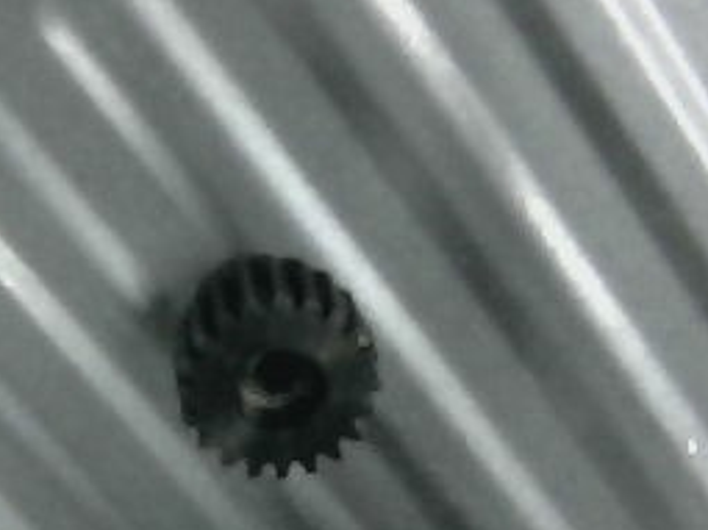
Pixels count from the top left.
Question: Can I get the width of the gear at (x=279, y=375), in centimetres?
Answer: 2.0

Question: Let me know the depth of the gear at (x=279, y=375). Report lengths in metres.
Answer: 0.133

